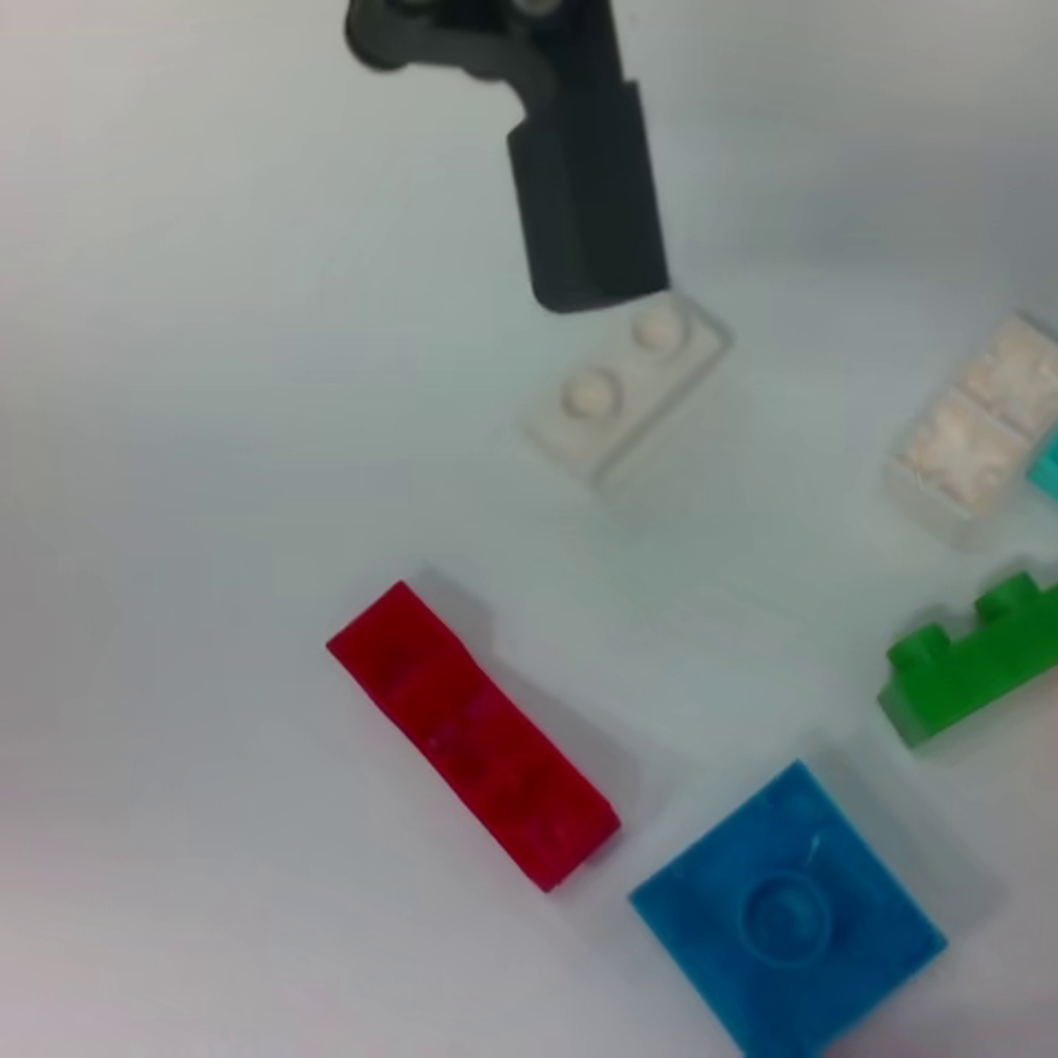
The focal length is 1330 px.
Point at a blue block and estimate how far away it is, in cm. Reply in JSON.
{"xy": [781, 915], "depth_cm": 18.5}
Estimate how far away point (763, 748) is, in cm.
20.2
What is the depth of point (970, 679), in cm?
18.9
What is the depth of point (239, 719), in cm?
20.6
